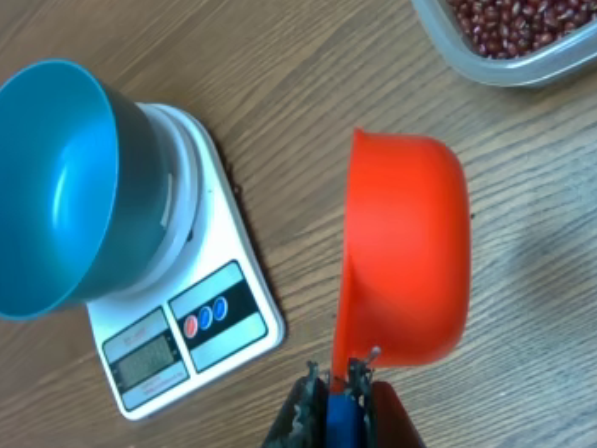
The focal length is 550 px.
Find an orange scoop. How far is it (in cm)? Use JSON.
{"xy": [403, 304], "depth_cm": 11.9}
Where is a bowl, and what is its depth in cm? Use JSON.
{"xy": [592, 45], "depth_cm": 24.1}
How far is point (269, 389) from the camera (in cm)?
36.8
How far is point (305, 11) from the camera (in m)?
0.401
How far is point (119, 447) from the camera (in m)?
0.419
